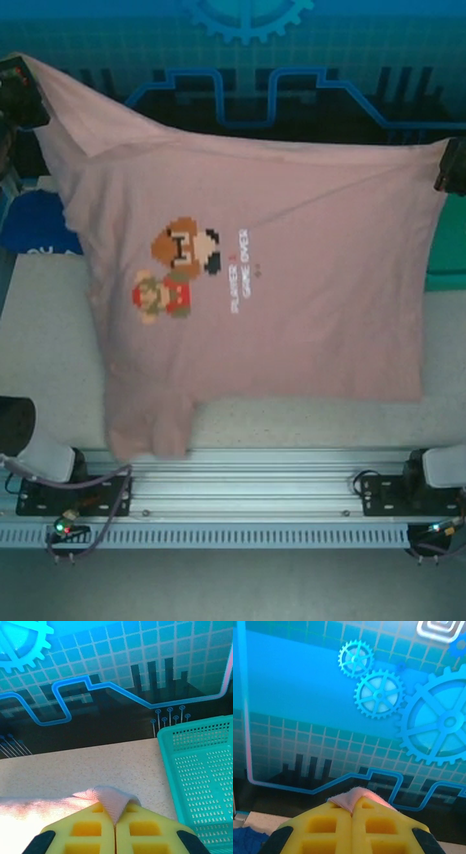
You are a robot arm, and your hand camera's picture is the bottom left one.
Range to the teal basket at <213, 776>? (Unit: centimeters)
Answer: 55.4 cm
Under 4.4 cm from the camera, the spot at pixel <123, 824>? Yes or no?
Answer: No
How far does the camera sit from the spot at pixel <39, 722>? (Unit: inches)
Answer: 25.2 in
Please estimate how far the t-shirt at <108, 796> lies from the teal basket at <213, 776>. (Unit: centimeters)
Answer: 55.4 cm
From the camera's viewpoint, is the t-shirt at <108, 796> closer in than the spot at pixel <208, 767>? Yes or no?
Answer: Yes
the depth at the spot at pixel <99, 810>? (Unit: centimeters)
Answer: 7.9 cm
